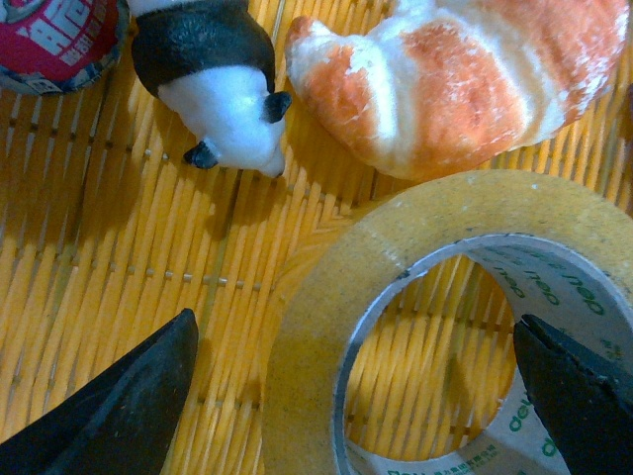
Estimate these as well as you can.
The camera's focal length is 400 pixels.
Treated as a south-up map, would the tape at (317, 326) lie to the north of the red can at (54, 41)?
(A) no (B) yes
B
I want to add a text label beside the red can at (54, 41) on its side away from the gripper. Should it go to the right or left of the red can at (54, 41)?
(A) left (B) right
A
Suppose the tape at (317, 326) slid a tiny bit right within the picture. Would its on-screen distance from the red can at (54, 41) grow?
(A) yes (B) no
A
